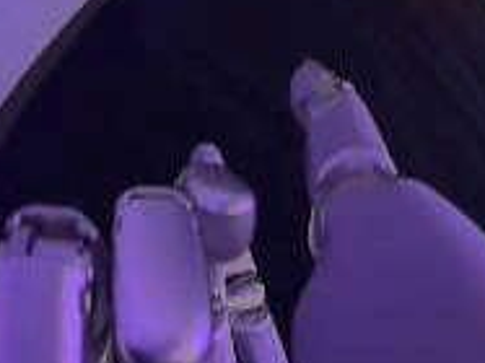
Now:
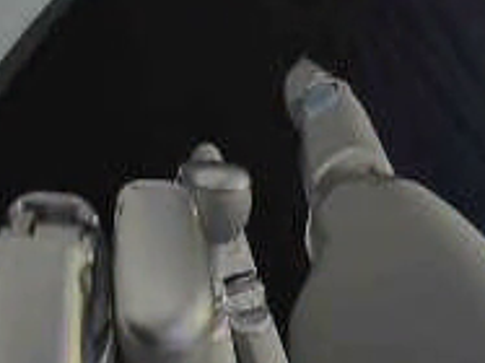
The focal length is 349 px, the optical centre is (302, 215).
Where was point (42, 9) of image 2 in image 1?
[44, 47]
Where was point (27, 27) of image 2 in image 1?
[29, 66]
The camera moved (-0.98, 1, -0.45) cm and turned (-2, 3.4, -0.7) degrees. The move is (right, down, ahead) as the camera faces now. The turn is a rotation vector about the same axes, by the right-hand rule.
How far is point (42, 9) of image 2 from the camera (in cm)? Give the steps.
In image 1: (44, 47)
Lens distortion: too large to triangulate
Depth ≈ 16.4 cm
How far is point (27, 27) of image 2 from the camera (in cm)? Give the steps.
In image 1: (29, 66)
Lens distortion: too large to triangulate
Depth ≈ 15.8 cm
